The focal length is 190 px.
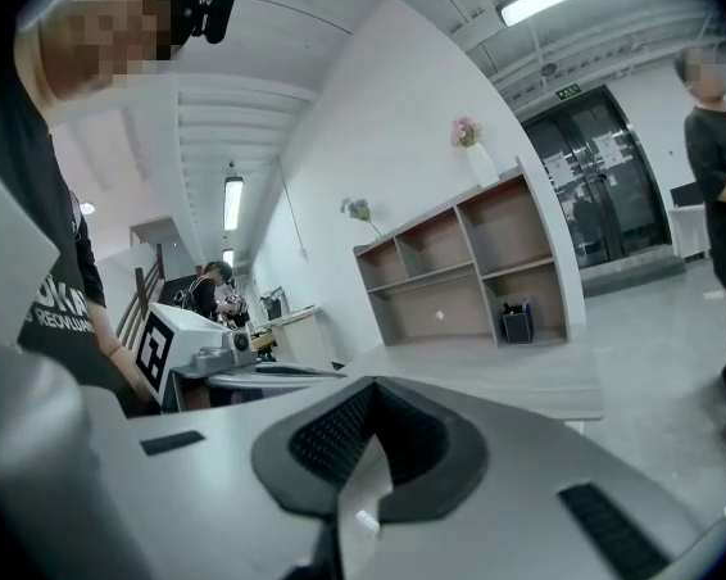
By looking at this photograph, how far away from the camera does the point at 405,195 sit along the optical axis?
1.985 ft

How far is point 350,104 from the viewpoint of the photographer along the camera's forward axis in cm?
65.9

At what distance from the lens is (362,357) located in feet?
2.307

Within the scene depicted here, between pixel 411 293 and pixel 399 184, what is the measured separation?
39.1cm

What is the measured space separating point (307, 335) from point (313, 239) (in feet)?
1.925

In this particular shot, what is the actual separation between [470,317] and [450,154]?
0.488m

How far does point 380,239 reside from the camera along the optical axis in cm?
62.3

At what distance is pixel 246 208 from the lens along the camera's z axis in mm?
1850

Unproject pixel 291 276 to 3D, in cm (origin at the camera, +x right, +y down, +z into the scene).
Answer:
(-62.6, -11.6, 165.2)

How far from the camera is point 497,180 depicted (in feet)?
1.143

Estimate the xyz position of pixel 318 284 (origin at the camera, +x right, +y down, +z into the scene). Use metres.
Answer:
(-0.295, -0.038, 1.276)

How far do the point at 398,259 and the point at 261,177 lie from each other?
5.259 ft

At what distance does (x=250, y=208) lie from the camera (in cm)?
188.5

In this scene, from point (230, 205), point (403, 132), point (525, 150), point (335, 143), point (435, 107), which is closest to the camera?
point (525, 150)

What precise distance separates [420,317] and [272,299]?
164.5 cm

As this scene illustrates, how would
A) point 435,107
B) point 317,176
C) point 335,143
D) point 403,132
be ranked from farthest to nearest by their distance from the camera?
point 317,176, point 335,143, point 403,132, point 435,107

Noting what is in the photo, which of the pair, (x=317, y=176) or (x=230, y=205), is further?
(x=230, y=205)

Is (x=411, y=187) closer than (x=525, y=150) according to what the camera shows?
No

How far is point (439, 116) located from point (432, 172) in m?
0.180

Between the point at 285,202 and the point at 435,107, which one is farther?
the point at 285,202

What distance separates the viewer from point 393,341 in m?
0.749

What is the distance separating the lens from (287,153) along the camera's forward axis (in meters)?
1.198

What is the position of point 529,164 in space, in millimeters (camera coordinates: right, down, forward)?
(388, -295, 312)
